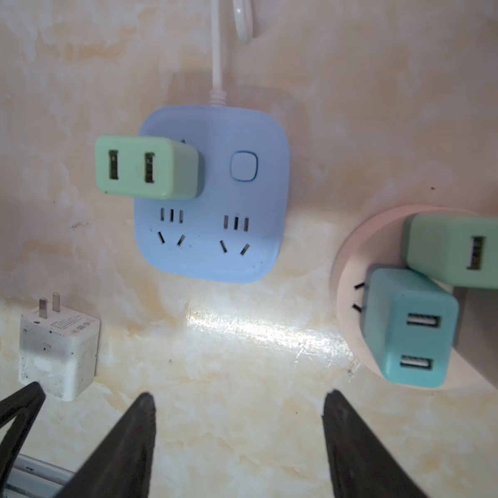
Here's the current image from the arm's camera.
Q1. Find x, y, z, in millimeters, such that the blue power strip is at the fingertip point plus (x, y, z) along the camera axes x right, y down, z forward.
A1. (-15, -58, 79)

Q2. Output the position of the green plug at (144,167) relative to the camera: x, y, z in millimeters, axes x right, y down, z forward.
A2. (-42, -36, 127)

